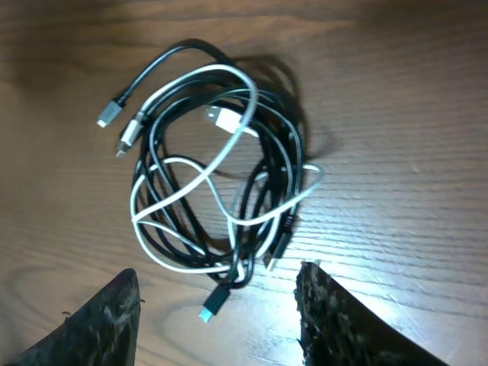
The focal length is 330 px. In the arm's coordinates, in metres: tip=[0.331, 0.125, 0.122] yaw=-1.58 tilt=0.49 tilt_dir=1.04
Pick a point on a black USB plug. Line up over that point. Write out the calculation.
Black USB plug: pixel (217, 299)
Going straight down, the gripper lands at: (291, 208)
Offset right in the picture ≈ -0.050 m
Offset up in the picture ≈ -0.075 m
Picture right, in the arm's axes = (cos(yaw), sin(yaw)) = (cos(-1.58), sin(-1.58)) = (-0.009, -1.000)
Picture up, in the arm's axes = (-sin(yaw), cos(yaw)) = (1.000, -0.009)
Move = offset right × picture right + offset up × picture up = -0.050 × (-0.009, -1.000) + (-0.075) × (1.000, -0.009) = (-0.075, 0.051) m
Goal = tip + move = (0.331, 0.125) + (-0.075, 0.051) = (0.256, 0.176) m
Length of the move = √((-0.075)² + 0.051²) = 0.091 m
Lined up already (within 0.02 m)? 0.091 ≥ 0.02, so no
